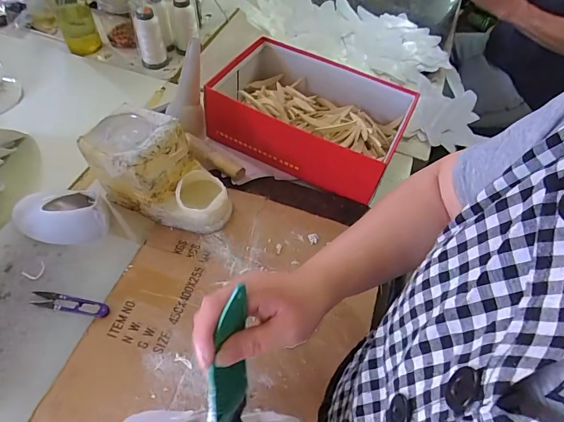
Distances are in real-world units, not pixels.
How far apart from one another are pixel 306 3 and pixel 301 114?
0.40 metres

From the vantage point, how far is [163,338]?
1.536 feet

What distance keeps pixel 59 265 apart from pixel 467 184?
513 mm

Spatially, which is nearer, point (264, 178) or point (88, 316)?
point (88, 316)

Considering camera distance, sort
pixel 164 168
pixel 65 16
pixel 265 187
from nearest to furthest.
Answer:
pixel 164 168, pixel 265 187, pixel 65 16

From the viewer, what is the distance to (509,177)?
256 millimetres

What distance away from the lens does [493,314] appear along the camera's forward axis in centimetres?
21.7

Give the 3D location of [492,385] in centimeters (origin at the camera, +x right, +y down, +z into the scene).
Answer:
(10.0, 8.3, 17.9)

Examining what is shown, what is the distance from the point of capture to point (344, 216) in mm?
601

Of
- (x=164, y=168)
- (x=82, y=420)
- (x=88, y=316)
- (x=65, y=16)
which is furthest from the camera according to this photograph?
(x=65, y=16)

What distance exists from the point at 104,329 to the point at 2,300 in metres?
0.14

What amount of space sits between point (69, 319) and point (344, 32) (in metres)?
0.81

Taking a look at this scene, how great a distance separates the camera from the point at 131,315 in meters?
0.48

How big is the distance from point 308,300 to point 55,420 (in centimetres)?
33.5

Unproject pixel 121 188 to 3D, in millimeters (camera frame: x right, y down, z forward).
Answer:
(-236, -33, 554)

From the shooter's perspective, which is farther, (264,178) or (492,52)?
(492,52)

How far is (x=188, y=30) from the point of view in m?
0.87

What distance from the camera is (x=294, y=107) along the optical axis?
2.262 ft

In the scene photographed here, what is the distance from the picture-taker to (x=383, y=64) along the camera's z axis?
873 millimetres

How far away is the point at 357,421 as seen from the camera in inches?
11.40

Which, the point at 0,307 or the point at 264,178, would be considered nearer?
the point at 0,307

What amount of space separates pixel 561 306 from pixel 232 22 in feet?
3.16

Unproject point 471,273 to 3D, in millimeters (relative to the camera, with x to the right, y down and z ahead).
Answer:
(119, 39, 236)
